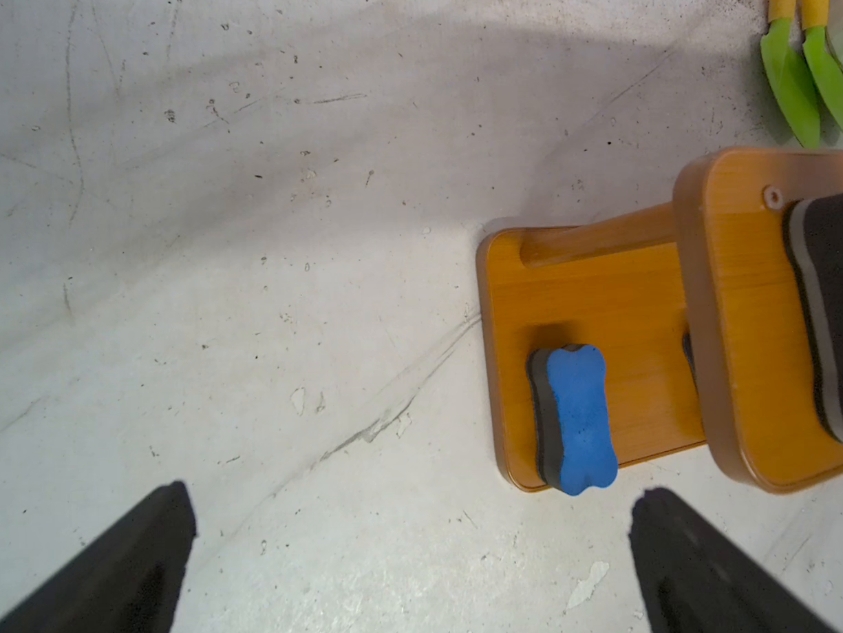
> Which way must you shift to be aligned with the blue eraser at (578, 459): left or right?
right
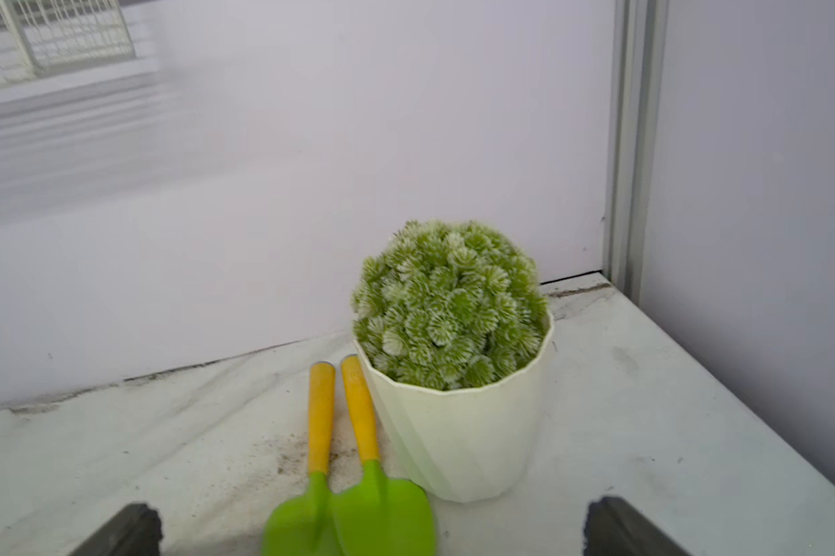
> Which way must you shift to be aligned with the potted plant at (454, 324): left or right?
right
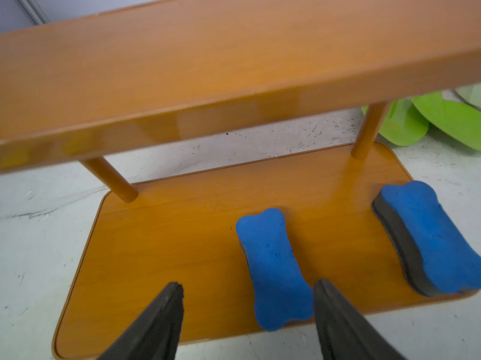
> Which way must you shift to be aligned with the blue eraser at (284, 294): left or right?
right
